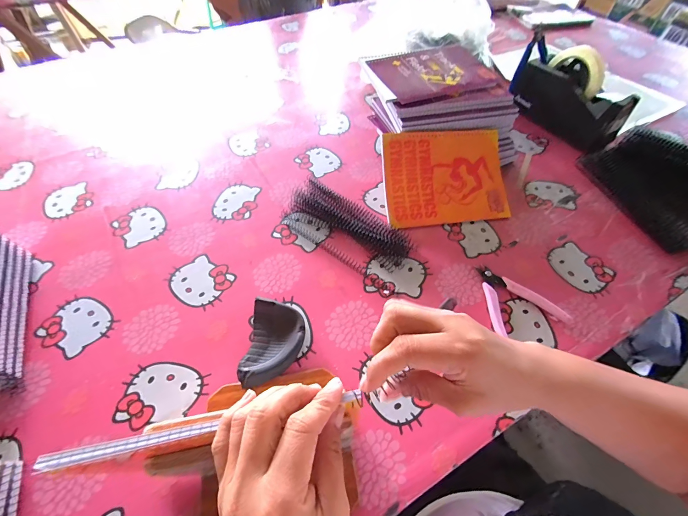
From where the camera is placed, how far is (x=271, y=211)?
493 mm

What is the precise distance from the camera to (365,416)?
1.074ft

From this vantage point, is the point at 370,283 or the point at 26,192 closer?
the point at 370,283

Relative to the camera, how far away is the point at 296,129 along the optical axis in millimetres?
628

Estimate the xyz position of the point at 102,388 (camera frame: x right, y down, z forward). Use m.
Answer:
(-0.278, 0.150, 0.346)

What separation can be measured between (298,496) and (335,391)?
0.188 feet

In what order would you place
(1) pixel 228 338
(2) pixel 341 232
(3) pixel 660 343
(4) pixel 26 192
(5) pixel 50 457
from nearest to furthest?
(5) pixel 50 457 < (1) pixel 228 338 < (2) pixel 341 232 < (4) pixel 26 192 < (3) pixel 660 343

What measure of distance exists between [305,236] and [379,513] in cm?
34.2

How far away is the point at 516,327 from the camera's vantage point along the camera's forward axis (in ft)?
1.265

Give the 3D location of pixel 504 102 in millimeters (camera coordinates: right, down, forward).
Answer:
(246, -238, 463)

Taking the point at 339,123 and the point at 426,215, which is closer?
the point at 426,215

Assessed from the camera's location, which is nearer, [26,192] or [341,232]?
[341,232]

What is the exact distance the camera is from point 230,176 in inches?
21.40

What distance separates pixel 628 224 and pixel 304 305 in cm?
52.5

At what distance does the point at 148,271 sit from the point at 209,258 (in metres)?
0.085

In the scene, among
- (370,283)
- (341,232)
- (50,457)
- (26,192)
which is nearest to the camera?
(50,457)

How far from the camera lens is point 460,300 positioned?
407 mm

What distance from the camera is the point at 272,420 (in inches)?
6.53

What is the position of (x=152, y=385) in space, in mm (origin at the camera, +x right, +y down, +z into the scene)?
(-221, 147, 349)

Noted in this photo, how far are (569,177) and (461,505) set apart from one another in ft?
1.787

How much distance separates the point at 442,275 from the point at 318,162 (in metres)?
0.308

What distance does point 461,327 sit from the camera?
0.611 ft

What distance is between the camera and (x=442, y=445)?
0.315 metres
